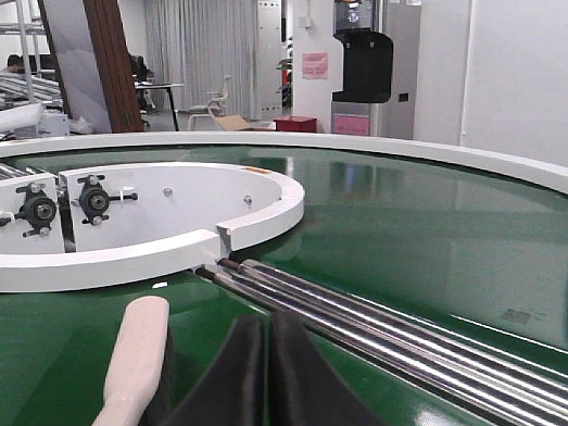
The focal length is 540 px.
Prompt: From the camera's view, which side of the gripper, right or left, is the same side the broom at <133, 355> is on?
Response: left

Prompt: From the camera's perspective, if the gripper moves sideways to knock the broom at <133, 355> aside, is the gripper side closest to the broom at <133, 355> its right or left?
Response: left

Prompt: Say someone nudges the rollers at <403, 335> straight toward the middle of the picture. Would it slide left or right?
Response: left

